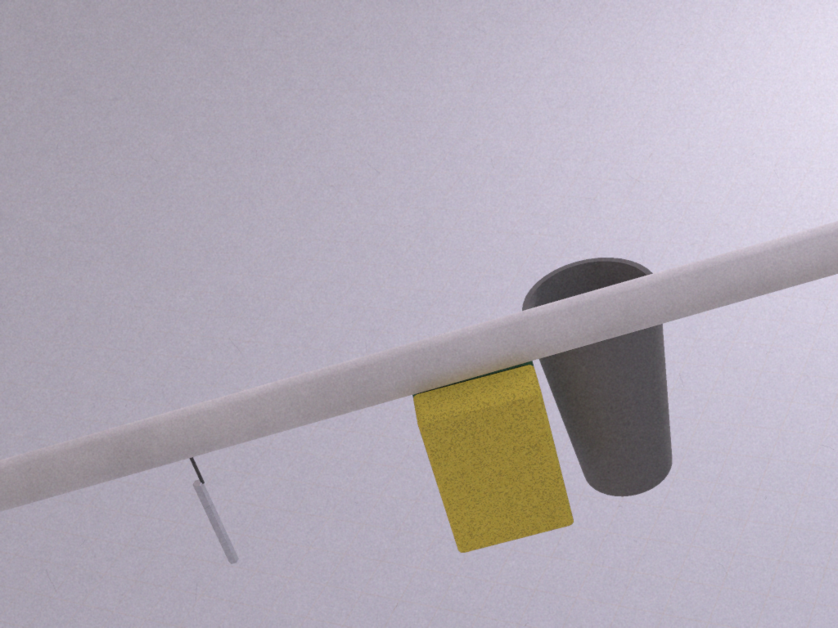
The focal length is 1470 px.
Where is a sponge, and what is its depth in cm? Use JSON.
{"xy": [493, 457], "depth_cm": 67.3}
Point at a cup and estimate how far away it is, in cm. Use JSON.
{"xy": [610, 388], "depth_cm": 68.8}
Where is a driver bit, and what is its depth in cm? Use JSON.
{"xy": [215, 522], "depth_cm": 70.5}
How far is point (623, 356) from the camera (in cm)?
67.7
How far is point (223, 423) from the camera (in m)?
0.663
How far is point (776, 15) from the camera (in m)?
1.667
